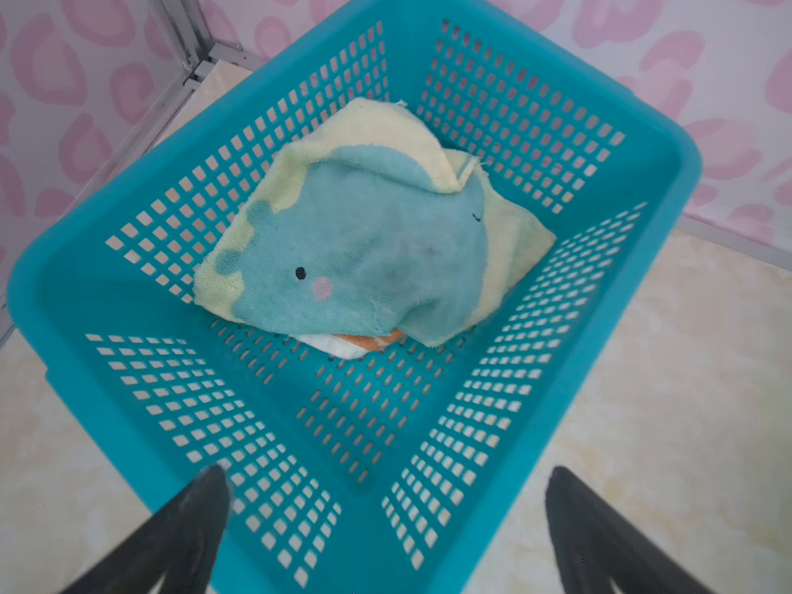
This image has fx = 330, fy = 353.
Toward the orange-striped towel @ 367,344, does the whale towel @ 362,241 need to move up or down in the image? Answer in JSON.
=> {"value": "down"}
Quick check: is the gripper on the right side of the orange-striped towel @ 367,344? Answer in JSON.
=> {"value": true}
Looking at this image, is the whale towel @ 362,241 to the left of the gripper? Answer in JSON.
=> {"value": true}
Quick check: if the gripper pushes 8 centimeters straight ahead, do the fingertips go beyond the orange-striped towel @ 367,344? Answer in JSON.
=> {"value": false}
